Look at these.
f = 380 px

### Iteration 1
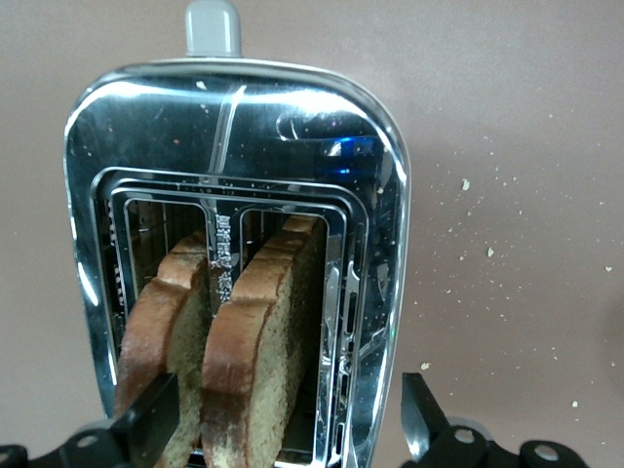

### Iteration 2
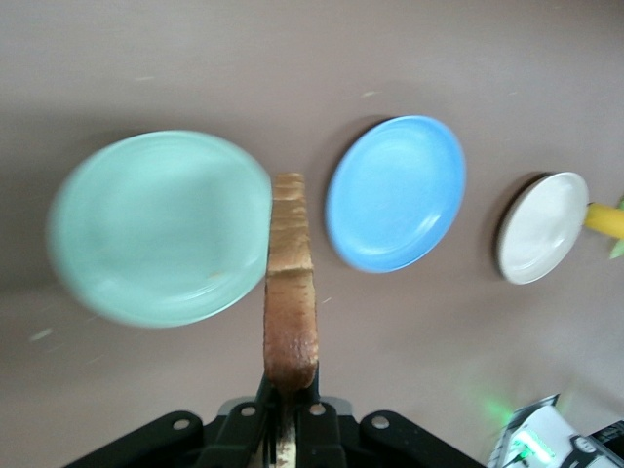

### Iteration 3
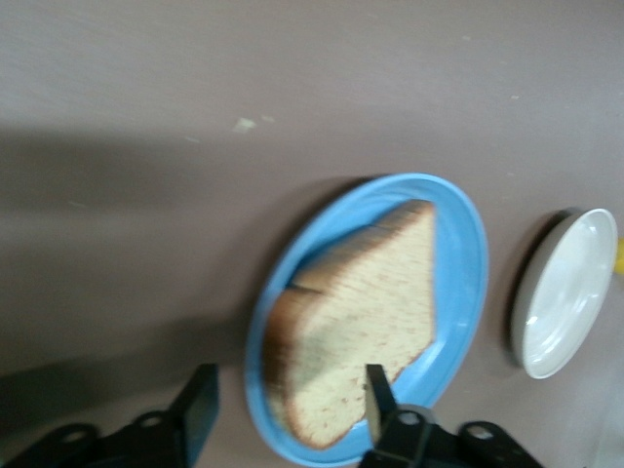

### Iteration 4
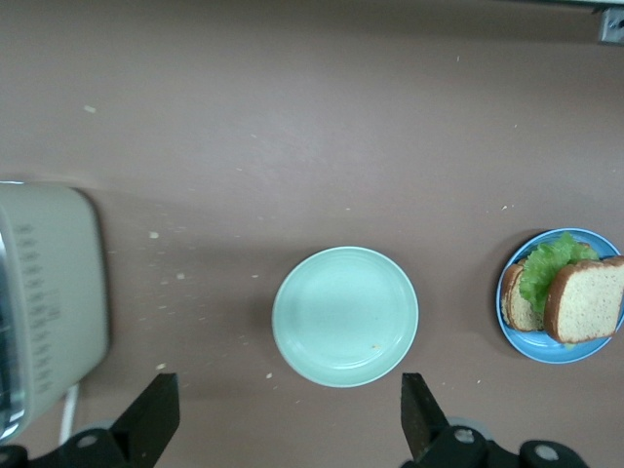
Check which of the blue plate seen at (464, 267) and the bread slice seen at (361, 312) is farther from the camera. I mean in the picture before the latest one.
the blue plate
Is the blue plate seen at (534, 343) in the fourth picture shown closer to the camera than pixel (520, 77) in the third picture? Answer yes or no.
no
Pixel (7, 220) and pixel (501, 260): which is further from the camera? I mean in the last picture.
pixel (501, 260)
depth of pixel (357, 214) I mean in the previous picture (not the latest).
0.212 metres
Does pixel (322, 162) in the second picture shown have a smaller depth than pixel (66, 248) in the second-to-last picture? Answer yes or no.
no
